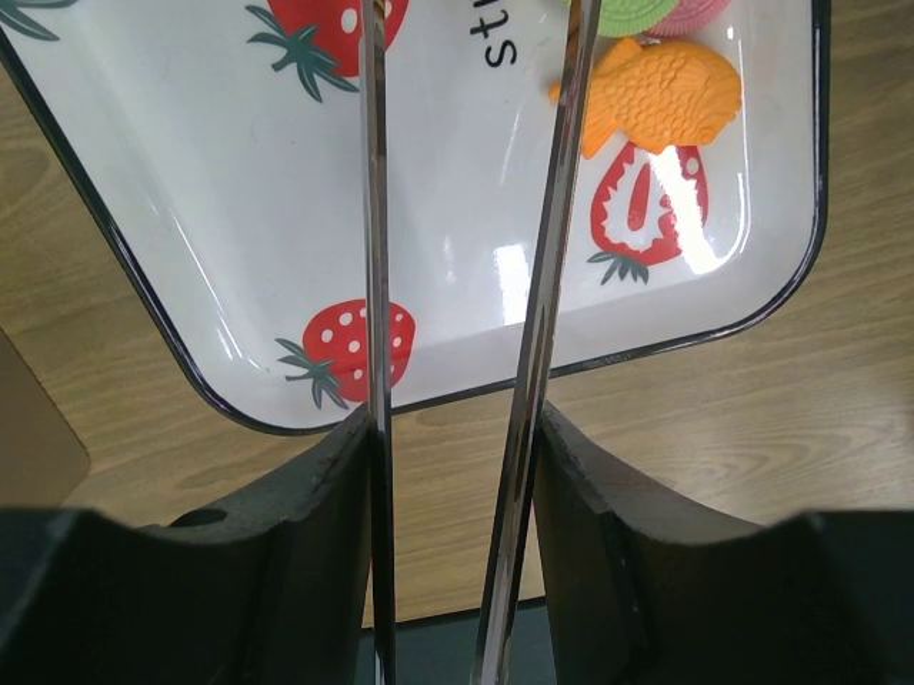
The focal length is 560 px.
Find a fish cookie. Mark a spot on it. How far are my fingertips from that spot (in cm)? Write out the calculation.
Where the fingertips would meet: pixel (455, 413), depth ≈ 14.9 cm
Fish cookie: pixel (664, 93), depth ≈ 18.4 cm
Ahead = object depth - fingertip depth = 18.4 - 14.9 = 3.5 cm
Right of the fingertips ≈ 6.9 cm
Down from the fingertips ≈ -10.2 cm
Distance = √(ahead² + right² + down²) = √(3.5² + 6.9² + (-10.2)²) = 12.8 cm
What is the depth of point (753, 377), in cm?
25.9
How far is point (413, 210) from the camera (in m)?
0.221
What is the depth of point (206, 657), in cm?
5.5
